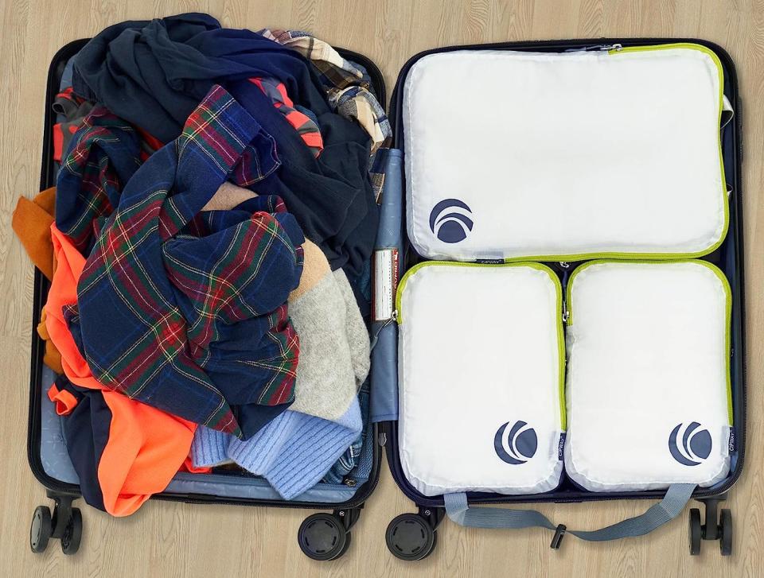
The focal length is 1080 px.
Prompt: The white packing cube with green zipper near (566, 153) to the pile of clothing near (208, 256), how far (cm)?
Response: 40.1

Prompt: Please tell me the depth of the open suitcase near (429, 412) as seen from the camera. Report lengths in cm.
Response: 116.2

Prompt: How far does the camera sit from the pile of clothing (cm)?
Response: 104.4

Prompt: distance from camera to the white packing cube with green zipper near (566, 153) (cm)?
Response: 115.8

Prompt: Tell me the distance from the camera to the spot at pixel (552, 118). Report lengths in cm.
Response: 116.1

